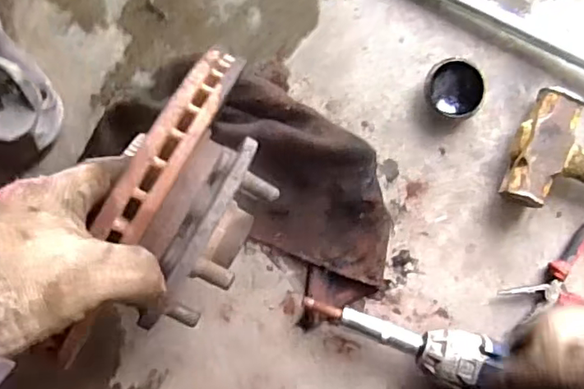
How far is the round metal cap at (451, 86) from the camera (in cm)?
54.9
